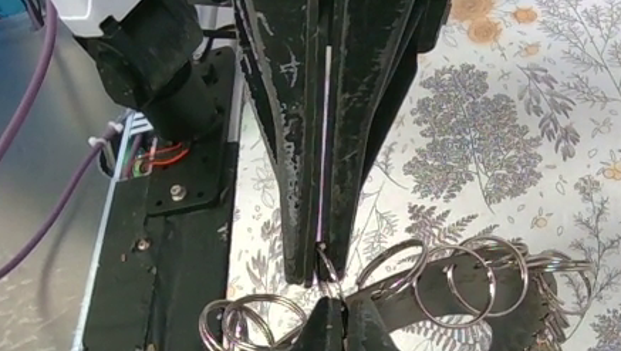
Weighing point (594, 44) against point (601, 161) for camera distance, the nearer is point (601, 161).
The camera depth at point (211, 198) is 53.4 cm.
Point (550, 88) has a depth from the camera of 49.6 cm.
The depth of point (122, 186) is 58.6 cm.
From the viewpoint of this photo, point (270, 257) is 48.5 cm away.
Looking through the camera, point (563, 297) is about 38.9 cm away.
